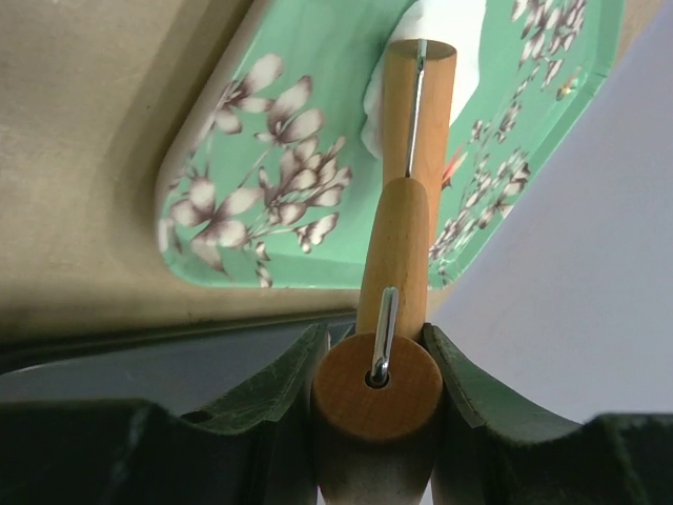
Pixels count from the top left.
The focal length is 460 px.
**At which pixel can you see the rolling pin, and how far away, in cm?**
<395, 242>, 17.2 cm

